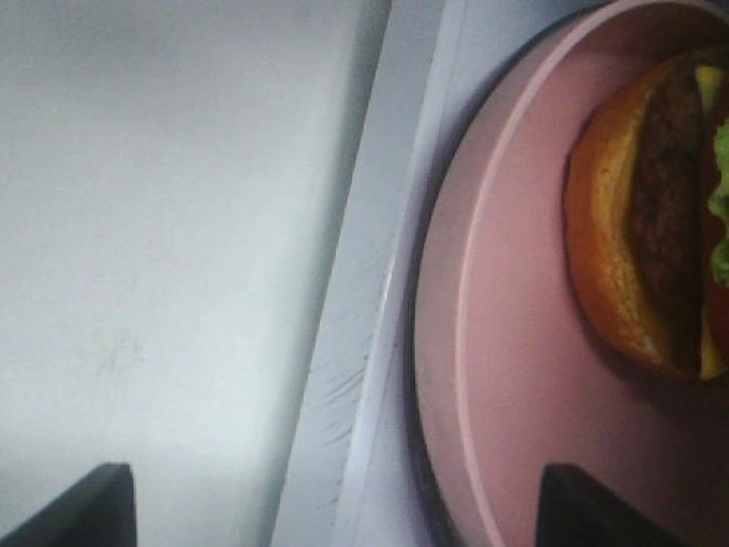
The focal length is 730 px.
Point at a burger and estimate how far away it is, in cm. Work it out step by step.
Pixel: (687, 184)
Edges: (686, 53), (686, 379)
Size in the image = 379 - 53 = 326 px
Real size ~ 9.6 cm
Depth = focal length * real size / size in the image = 730 * 9.6 / 326 = 21.5 cm
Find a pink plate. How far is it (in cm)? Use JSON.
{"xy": [524, 392], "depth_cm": 22.8}
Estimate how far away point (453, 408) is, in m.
0.17
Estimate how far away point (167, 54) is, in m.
0.21
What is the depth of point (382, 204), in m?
0.21
